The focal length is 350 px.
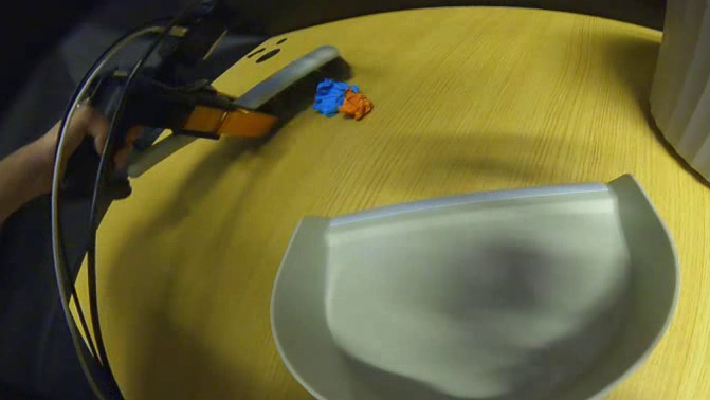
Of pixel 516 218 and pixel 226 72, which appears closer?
pixel 516 218

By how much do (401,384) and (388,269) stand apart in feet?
0.225

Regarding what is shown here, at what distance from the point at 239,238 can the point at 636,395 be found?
31.4 cm

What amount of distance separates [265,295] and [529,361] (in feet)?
0.621

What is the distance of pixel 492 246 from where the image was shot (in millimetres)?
157

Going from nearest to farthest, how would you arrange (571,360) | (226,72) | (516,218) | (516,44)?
(571,360) → (516,218) → (516,44) → (226,72)

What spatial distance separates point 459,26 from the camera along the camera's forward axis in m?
0.385

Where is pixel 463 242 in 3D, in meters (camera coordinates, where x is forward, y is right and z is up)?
(0.165, 0.055, -0.024)

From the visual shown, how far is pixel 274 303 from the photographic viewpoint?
156mm

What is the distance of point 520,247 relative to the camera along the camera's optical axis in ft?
0.490

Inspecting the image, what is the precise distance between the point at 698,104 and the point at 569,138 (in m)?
0.103

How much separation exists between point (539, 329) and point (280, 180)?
25.4cm

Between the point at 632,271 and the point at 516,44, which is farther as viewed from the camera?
the point at 516,44

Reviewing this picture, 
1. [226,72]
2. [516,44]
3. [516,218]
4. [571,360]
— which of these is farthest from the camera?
[226,72]

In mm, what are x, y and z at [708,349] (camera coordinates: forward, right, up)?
(85, 179, -78)

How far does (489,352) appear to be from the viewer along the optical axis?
127 millimetres

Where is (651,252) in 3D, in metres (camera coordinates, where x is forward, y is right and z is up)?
(0.101, 0.122, -0.018)

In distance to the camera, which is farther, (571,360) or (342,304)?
(342,304)

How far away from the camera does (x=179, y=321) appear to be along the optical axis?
274mm

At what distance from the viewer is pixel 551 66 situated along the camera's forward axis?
27.2 cm

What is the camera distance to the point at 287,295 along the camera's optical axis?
16.6cm

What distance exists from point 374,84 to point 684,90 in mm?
285

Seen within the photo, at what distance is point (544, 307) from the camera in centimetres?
12.7
